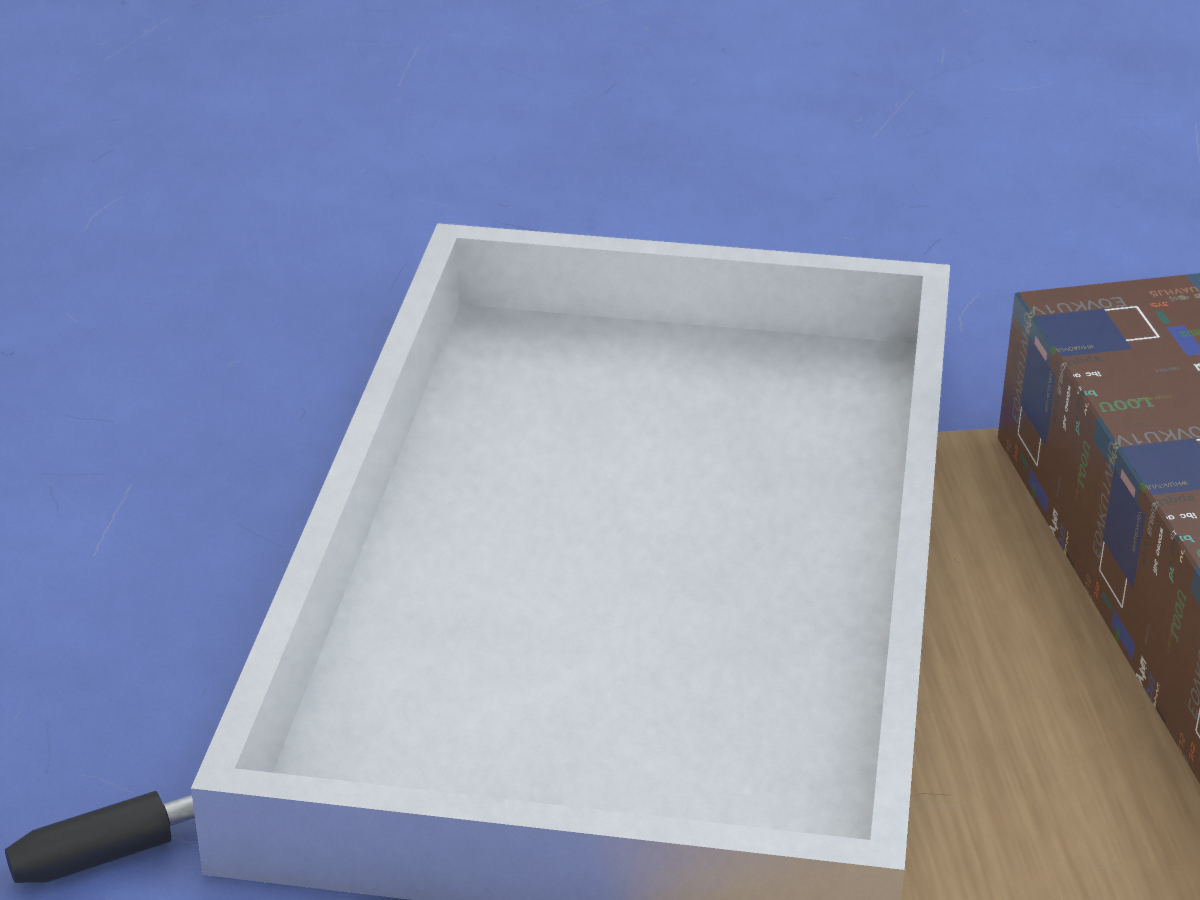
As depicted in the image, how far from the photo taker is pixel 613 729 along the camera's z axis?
0.576 m

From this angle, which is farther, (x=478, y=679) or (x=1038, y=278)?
(x=1038, y=278)

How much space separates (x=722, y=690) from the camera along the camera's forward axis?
0.588 metres

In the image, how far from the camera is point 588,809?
51.9 centimetres

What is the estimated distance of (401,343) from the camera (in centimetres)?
67.4

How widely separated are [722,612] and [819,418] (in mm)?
95

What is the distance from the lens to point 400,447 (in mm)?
671

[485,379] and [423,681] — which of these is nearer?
[423,681]

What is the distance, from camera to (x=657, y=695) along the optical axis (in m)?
0.586

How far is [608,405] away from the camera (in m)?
0.692

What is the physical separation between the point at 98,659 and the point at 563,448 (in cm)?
14.8

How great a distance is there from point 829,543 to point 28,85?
395 millimetres

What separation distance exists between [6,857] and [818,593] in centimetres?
21.7

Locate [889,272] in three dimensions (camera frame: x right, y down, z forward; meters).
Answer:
(0.087, -0.053, 0.707)

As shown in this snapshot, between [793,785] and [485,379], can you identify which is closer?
[793,785]

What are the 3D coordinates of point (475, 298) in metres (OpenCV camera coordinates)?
(-0.039, -0.047, 0.735)

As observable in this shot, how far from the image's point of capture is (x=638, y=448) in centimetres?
67.4

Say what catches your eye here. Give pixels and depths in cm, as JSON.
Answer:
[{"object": "tray", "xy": [604, 587], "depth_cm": 62.1}]
